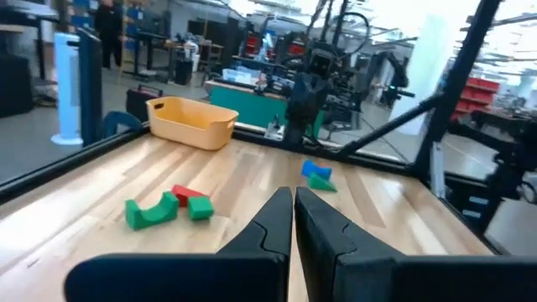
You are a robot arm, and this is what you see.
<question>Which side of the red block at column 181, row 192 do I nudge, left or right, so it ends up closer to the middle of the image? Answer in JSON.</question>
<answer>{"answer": "left"}</answer>
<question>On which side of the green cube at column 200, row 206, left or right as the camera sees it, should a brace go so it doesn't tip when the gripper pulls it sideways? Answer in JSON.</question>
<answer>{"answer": "right"}</answer>
